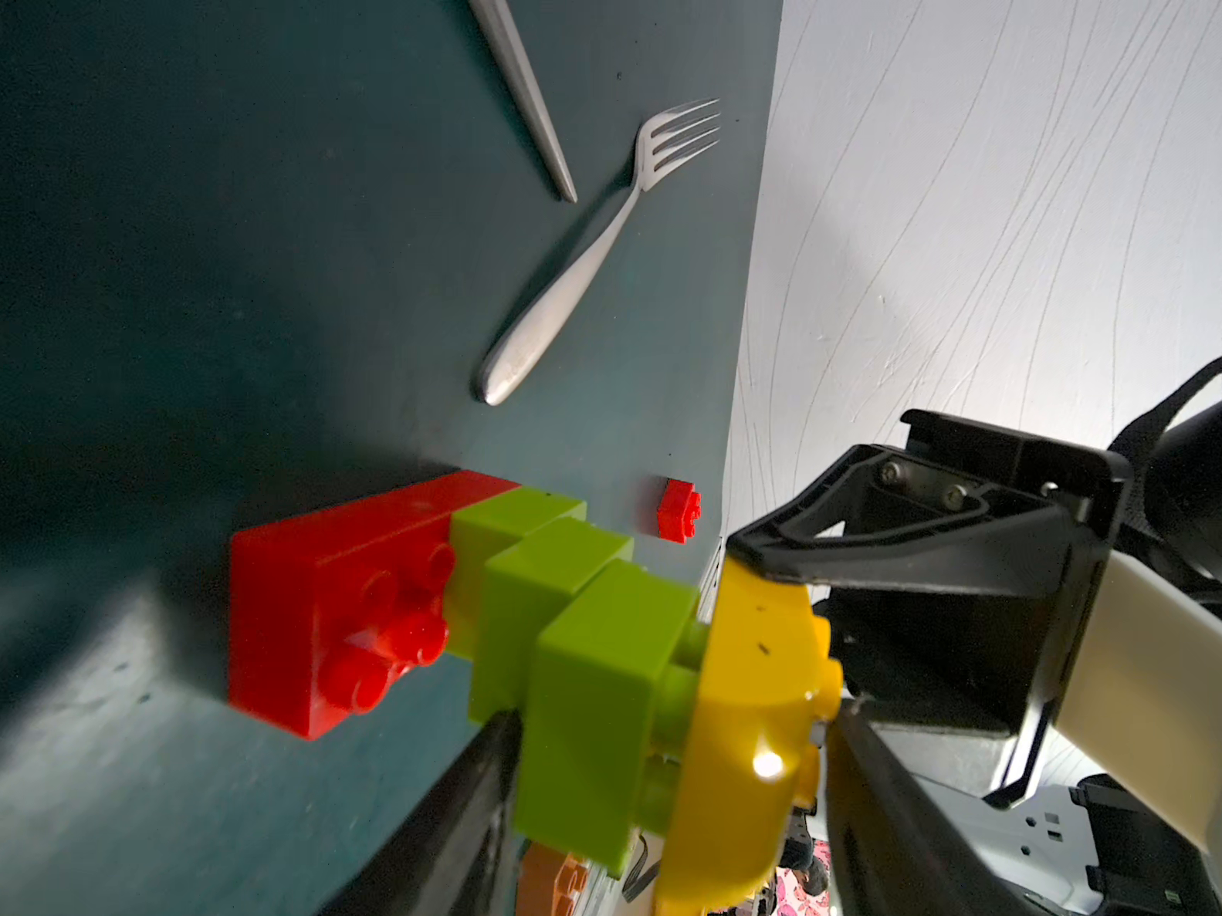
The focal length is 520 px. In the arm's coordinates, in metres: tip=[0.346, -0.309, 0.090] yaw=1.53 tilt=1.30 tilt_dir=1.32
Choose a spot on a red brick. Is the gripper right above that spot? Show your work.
Red brick: at (333, 610)
Where the gripper would land: (435, 665)
Error right in the picture ≈ -0.006 m
Error up in the picture ≈ 0.024 m
Picture right, in the arm's axes = (cos(yaw), sin(yaw)) = (cos(1.53), sin(1.53)) = (0.041, 0.999)
Picture up, in the arm's axes = (-sin(yaw), cos(yaw)) = (-0.999, 0.041)
Move = error right * picture right + error up * picture up = -0.006 * (0.041, 0.999) + 0.024 * (-0.999, 0.041) = (-0.024, -0.005) m
New position = tip + move = (0.346, -0.309) + (-0.024, -0.005) = (0.322, -0.314) m
Distance to move = sqrt((-0.024)^2 + (-0.005)^2) = 0.025 m
Lined up (within 0.02 m)? 0.025 >= 0.02, so no
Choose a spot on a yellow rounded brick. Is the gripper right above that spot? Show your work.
Yellow rounded brick: at (757, 706)
Where the gripper would land: (435, 665)
Error right in the picture ≈ -0.002 m
Error up in the picture ≈ 0.025 m (measured in the arm's xy plane; from this camera angle, the point appears below the landing spot)
Picture right, in the arm's axes = (cos(yaw), sin(yaw)) = (cos(1.53), sin(1.53)) = (0.041, 0.999)
Picture up, in the arm's axes = (-sin(yaw), cos(yaw)) = (-0.999, 0.041)
Move = error right * picture right + error up * picture up = -0.002 * (0.041, 0.999) + 0.025 * (-0.999, 0.041) = (-0.025, -0.001) m
New position = tip + move = (0.346, -0.309) + (-0.025, -0.001) = (0.321, -0.310) m
Distance to move = sqrt((-0.025)^2 + (-0.001)^2) = 0.025 m
Lined up (within 0.02 m)? 0.025 >= 0.02, so no
